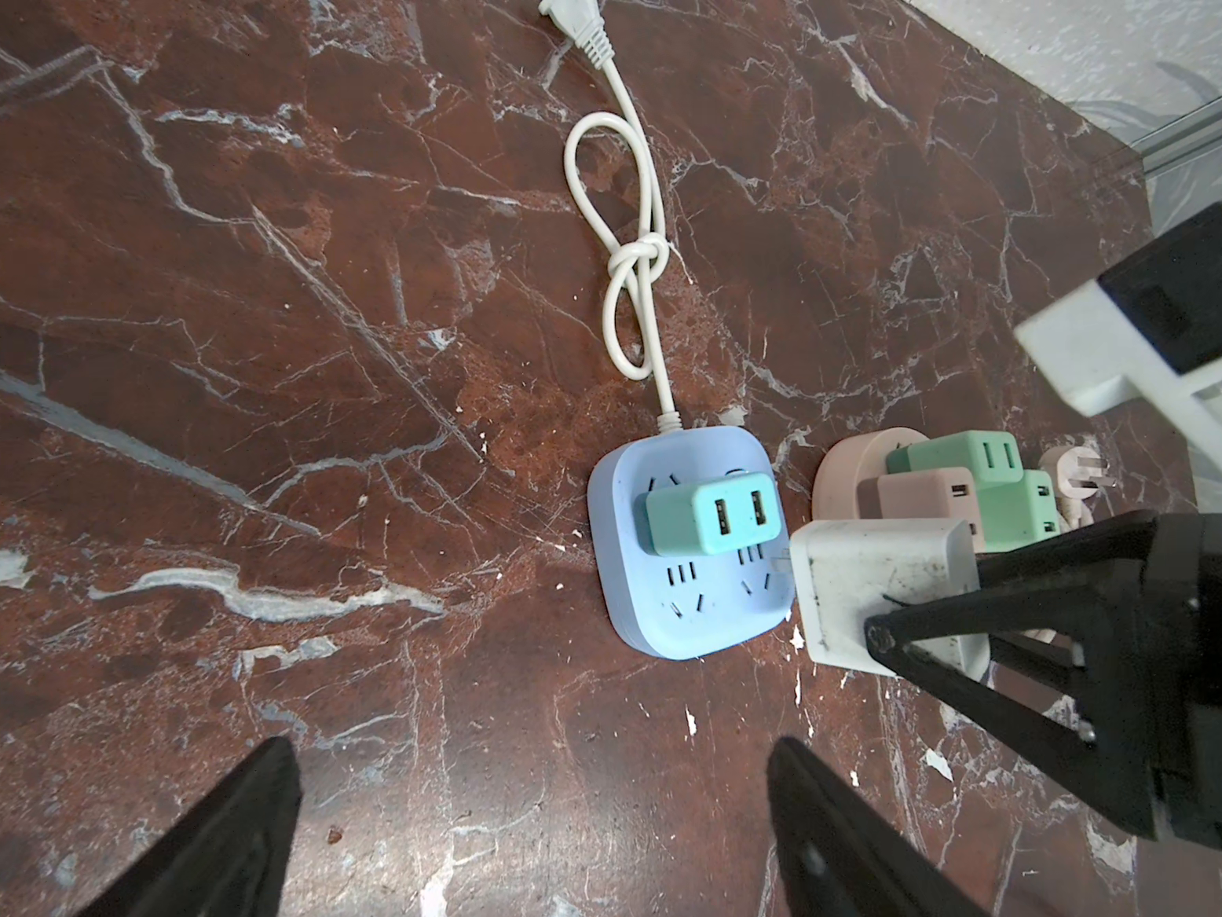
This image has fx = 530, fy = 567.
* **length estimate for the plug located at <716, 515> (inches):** 2
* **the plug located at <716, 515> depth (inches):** 8
